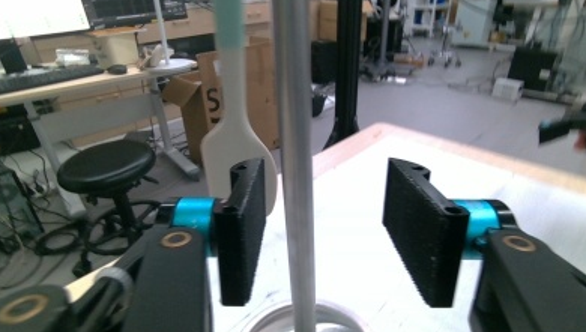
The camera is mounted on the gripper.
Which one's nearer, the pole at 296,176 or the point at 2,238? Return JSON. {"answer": "pole at 296,176"}
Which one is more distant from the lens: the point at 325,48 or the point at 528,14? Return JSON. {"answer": "point at 528,14"}
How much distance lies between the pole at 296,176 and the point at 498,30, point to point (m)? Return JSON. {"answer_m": 4.86}
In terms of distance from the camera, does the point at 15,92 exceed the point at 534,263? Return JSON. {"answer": true}
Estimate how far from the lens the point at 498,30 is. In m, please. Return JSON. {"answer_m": 4.00}
